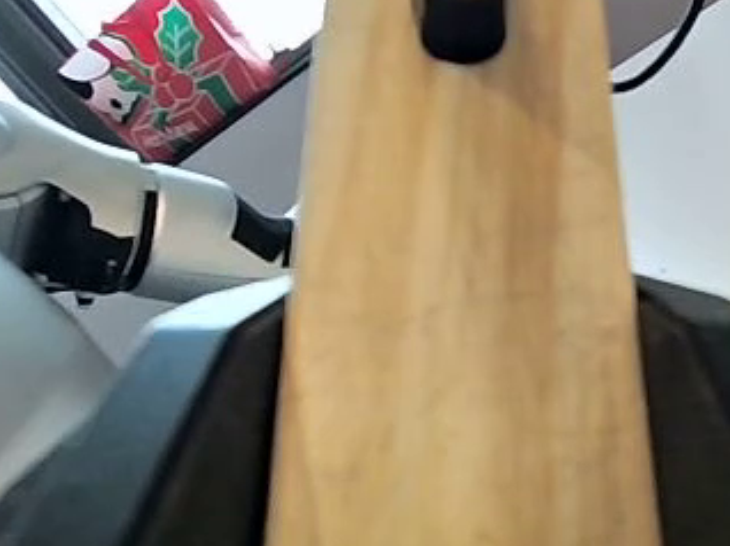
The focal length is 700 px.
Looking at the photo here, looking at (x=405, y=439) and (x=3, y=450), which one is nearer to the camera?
(x=405, y=439)

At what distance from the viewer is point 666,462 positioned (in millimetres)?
73

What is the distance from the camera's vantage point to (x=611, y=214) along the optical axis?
0.284ft

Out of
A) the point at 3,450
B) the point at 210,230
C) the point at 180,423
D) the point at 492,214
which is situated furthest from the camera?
the point at 210,230

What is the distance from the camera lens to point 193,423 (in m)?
0.07

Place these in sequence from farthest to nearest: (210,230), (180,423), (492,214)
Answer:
(210,230) > (492,214) > (180,423)

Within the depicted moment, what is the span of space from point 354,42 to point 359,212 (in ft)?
0.09

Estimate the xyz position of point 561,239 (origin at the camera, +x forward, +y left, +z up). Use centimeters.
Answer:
(8.6, -2.5, 0.4)

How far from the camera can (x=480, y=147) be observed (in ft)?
0.30

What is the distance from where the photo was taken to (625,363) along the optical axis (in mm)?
80

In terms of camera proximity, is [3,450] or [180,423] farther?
[3,450]

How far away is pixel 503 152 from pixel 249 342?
41 millimetres

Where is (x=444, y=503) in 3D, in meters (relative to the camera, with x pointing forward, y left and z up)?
(0.075, -0.009, -0.025)

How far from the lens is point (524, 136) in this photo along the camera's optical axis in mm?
91

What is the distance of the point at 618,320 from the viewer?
82mm

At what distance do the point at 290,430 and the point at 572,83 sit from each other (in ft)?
0.19

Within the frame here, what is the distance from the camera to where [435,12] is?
0.297ft

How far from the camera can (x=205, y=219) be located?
37.0 cm

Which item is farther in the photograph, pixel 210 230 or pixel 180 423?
pixel 210 230

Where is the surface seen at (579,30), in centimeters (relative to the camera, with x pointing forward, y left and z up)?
(9.7, -3.1, 3.5)
